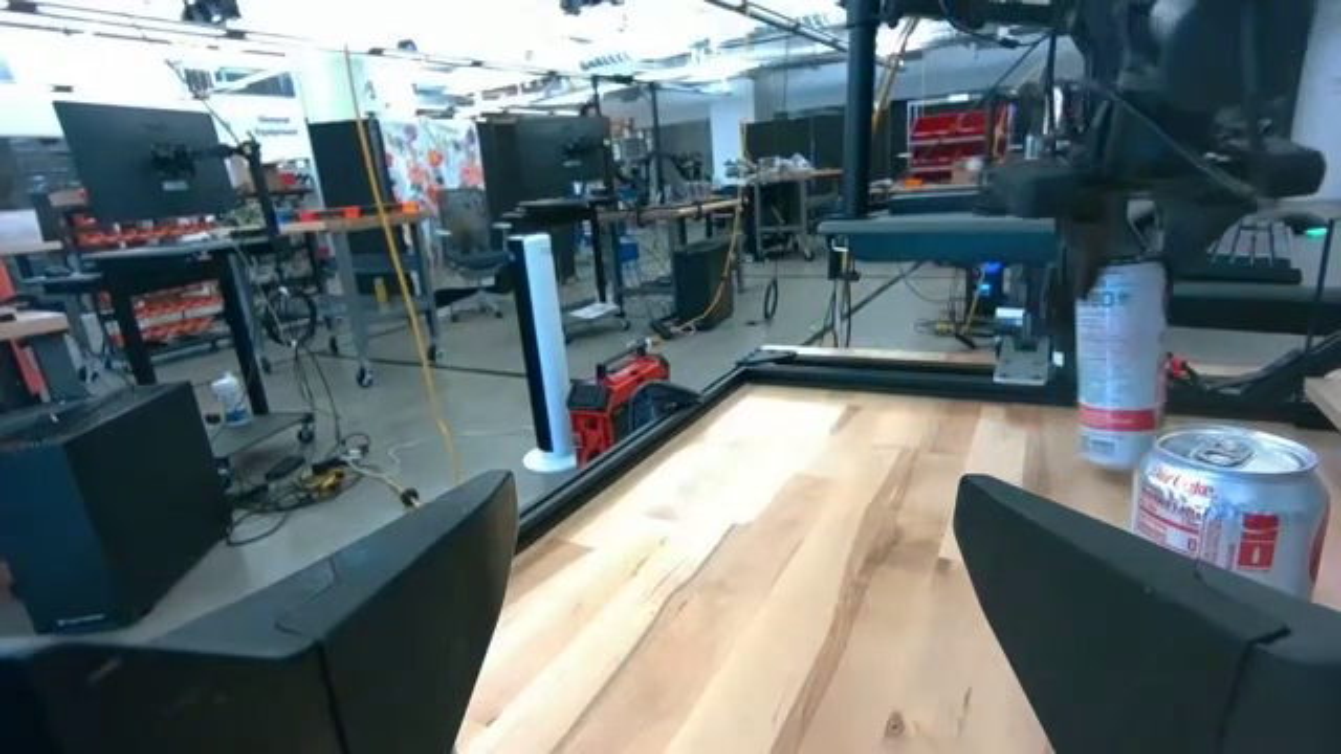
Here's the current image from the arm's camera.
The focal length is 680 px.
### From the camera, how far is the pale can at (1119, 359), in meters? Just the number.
0.487

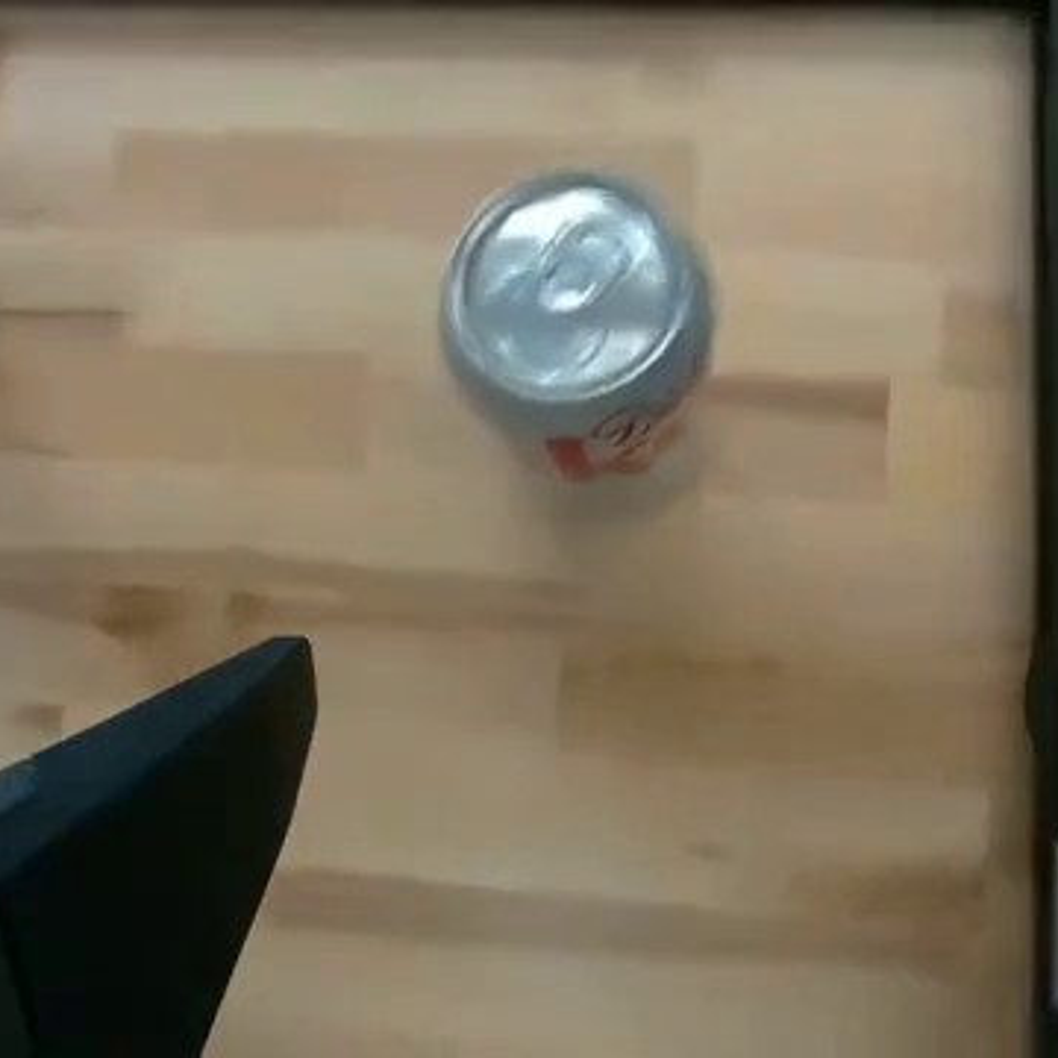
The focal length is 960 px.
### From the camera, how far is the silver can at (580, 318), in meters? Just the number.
0.208

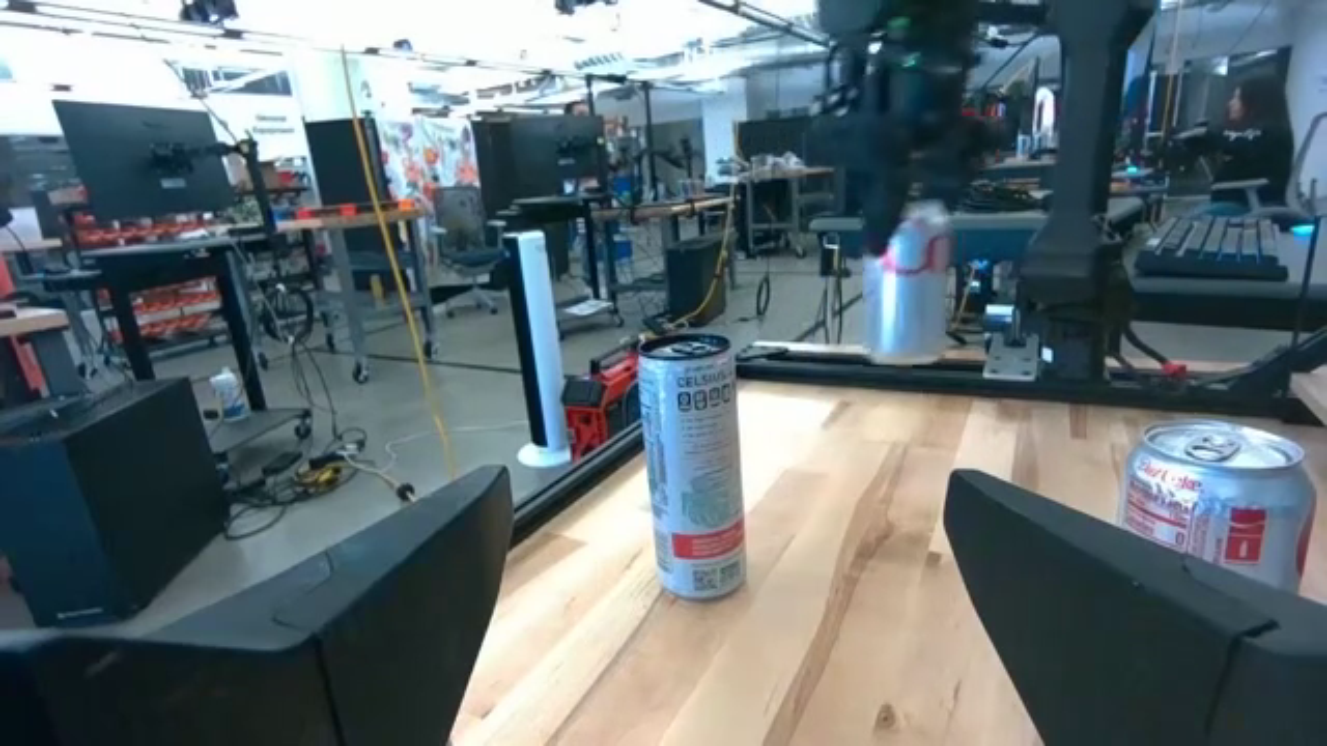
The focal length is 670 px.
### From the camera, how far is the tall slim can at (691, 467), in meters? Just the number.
0.389

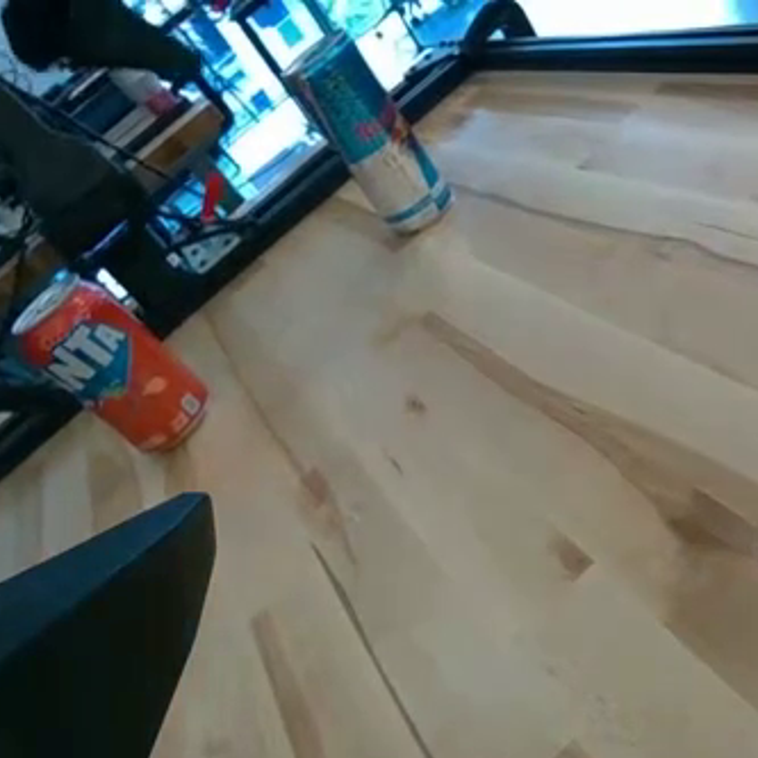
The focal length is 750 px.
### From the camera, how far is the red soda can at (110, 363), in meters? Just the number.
0.477

